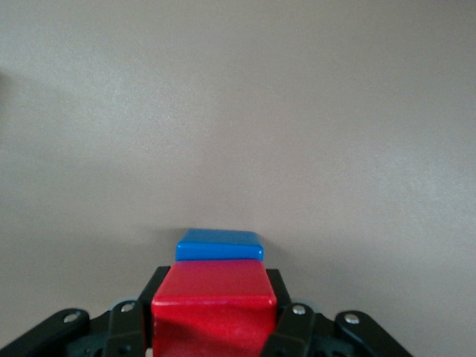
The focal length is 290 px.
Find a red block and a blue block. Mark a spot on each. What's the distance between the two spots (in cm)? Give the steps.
Red block: pixel (213, 306), depth ~ 11.6 cm
Blue block: pixel (201, 245), depth ~ 16.2 cm
Gap across the image ~ 1.9 cm
Depth gap = 16.2 - 11.6 = 4.6 cm
Straight-line distance = sqrt(gap across the image**2 + depth gap**2) = sqrt(1.9**2 + 4.6**2) = 5.0 cm
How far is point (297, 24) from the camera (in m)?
0.210
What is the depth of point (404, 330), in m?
0.214
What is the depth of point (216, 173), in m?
0.208
